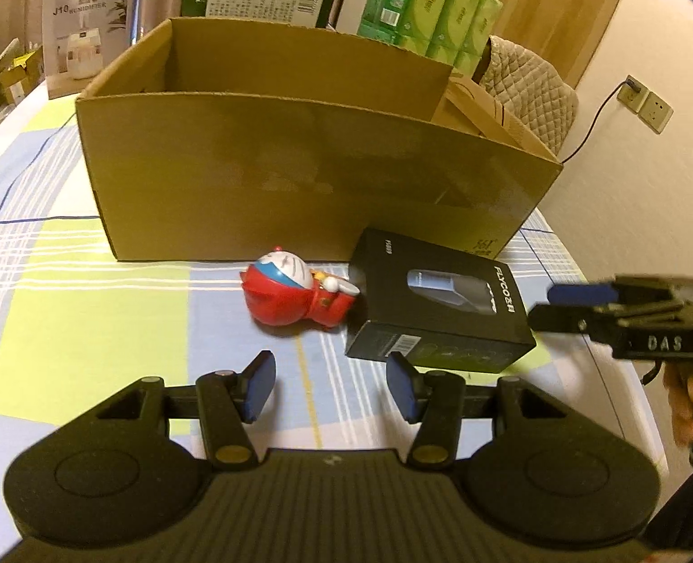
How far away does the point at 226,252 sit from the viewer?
0.726 feet

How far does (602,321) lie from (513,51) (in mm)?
716

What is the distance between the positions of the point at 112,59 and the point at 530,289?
2.025ft

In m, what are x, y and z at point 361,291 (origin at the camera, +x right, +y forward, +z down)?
(0.009, 0.203, 0.006)

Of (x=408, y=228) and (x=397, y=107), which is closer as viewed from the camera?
(x=408, y=228)

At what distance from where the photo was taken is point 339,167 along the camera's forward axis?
7.19 inches

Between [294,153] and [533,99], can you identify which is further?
[533,99]

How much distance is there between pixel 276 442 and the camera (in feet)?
0.547

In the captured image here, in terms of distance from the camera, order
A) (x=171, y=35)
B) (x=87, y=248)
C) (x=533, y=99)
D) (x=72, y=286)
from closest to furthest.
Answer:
1. (x=72, y=286)
2. (x=87, y=248)
3. (x=171, y=35)
4. (x=533, y=99)

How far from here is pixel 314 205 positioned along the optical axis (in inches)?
7.98

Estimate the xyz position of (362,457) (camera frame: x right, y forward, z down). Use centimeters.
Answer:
(0.3, 6.1, 3.5)

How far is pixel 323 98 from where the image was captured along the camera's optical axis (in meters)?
0.341

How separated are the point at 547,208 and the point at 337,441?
995 millimetres

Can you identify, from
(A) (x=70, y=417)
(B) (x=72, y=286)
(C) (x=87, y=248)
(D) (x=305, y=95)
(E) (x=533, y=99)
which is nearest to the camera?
(A) (x=70, y=417)

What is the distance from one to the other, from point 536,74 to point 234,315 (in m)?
0.847

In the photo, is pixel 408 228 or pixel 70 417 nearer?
pixel 70 417

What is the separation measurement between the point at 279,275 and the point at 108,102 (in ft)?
0.432

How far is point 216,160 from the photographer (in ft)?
0.525

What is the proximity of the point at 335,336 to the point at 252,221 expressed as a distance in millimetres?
92

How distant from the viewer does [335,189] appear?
195mm

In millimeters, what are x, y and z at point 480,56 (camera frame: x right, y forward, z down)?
(268, 511, -437)

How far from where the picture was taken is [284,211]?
0.202 metres

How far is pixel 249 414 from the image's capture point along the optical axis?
96 mm
